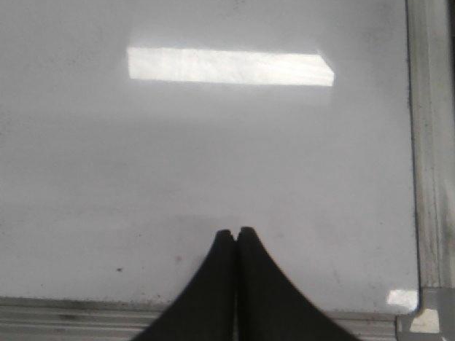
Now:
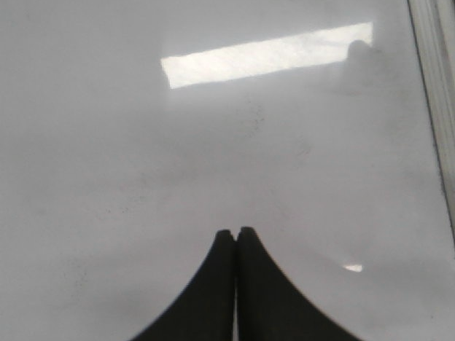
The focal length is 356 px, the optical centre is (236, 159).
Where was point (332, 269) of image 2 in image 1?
[287, 167]
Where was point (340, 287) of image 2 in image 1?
[293, 185]
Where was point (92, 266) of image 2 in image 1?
[17, 119]
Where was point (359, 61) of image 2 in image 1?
out of view
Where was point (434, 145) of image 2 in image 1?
[407, 63]
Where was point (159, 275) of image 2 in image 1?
[96, 143]
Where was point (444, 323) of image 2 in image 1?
[390, 235]
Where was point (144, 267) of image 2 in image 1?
[80, 132]
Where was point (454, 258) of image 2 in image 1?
[409, 174]
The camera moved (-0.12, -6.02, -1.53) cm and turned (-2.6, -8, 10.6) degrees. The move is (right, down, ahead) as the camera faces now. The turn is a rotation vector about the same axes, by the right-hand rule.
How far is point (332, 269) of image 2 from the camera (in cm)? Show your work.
Same point in image 1: (287, 167)
Lens distortion: small
With the camera's turn undone = (287, 167) rotated by (2.6, 8, -10.6) degrees = (338, 136)
Shift in y = 136 - 269 = -133 px
Pixels from centre = 136 - 159 = -23 px
Depth = (focal length * move down - pixels from centre * move ahead) / shift = (356 * (-6.02) - (-23) * (-1.53)) / (-133) = (-2143.12 - 35.19) / (-133) = -2178.31 / (-133) = 16.4 cm
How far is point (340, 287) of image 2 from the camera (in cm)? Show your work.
Same point in image 1: (293, 185)
Lens distortion: small
With the camera's turn undone = (293, 185) rotated by (2.6, 8, -10.6) degrees = (348, 154)
Shift in y = 154 - 287 = -133 px
Pixels from centre = 154 - 159 = -5 px
Depth = (focal length * move down - pixels from centre * move ahead) / shift = (356 * (-6.02) - (-5) * (-1.53)) / (-133) = (-2143.12 - 7.65) / (-133) = -2150.77 / (-133) = 16.2 cm
